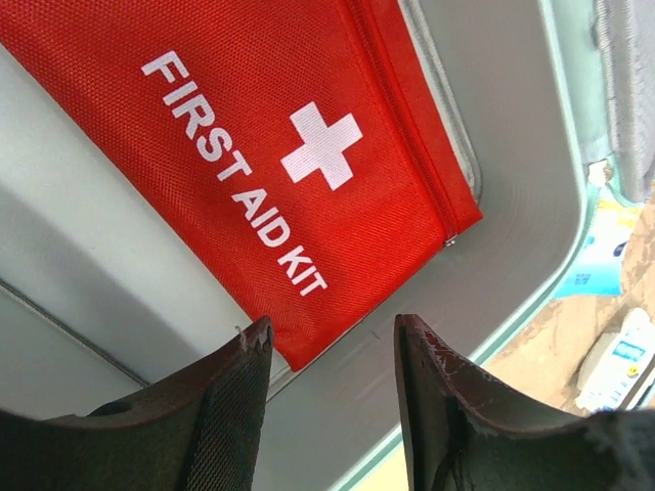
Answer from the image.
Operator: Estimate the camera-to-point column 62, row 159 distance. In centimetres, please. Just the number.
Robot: 16.5
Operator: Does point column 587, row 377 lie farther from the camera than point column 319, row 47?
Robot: Yes.
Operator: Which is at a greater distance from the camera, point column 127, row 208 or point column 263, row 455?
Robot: point column 263, row 455
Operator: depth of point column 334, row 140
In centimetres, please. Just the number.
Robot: 18.6
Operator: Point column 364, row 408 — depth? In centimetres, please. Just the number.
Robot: 20.6
